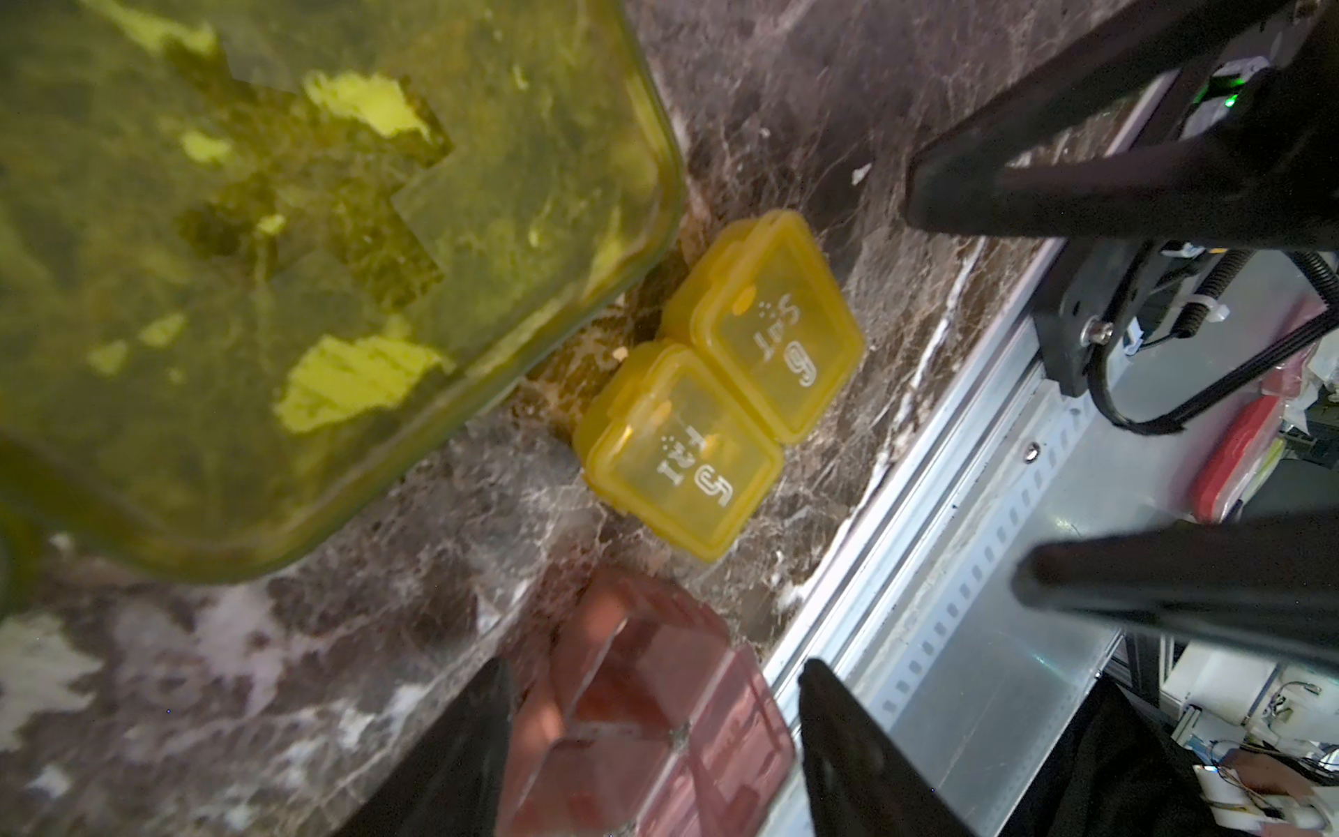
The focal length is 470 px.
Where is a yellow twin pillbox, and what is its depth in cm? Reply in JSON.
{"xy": [716, 385], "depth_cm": 8.7}
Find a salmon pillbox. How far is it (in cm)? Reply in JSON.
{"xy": [645, 725], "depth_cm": 11.3}
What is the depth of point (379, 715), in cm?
9.9
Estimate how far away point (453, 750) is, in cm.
6.8
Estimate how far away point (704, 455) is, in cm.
8.9
